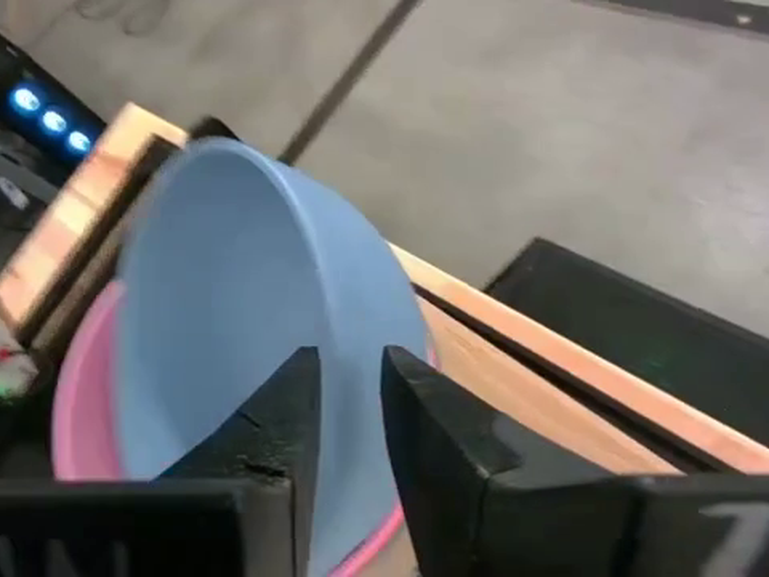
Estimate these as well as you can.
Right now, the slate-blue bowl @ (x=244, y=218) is 0.107 m from the gripper tips.
